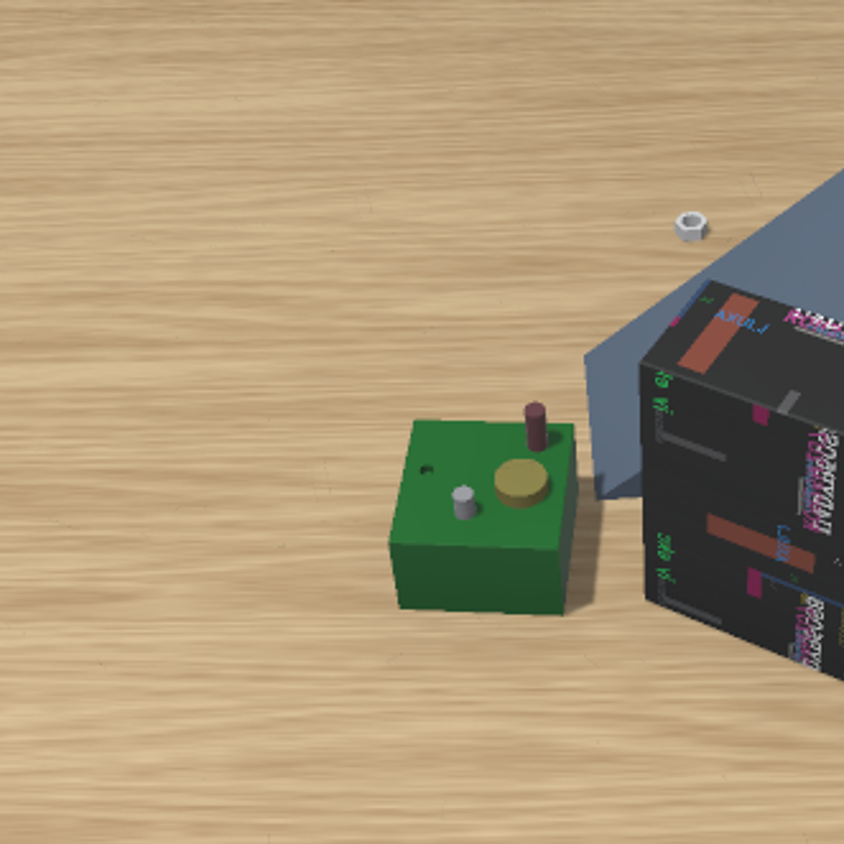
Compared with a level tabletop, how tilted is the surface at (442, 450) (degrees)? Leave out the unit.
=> 0
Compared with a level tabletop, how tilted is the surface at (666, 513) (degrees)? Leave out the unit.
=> 90
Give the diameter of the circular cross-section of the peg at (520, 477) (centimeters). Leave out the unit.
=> 2.0
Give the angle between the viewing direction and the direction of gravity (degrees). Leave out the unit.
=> 46
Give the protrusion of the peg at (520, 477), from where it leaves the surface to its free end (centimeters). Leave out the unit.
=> 0.7
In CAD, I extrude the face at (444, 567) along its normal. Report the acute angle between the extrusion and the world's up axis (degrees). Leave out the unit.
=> 90
